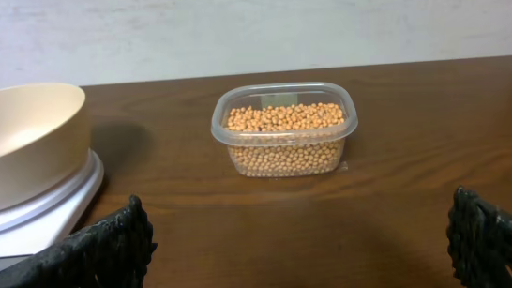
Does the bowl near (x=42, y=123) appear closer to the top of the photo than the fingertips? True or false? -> True
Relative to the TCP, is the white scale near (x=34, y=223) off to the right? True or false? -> False
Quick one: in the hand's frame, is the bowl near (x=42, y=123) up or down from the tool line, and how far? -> Down by 0.084 metres
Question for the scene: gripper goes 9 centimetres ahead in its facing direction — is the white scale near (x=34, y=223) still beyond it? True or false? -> True
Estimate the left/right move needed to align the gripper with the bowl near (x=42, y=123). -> Left by 0.300 metres
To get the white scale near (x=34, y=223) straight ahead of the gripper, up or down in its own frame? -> Down
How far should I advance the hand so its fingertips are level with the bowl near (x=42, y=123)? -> 0.250 metres
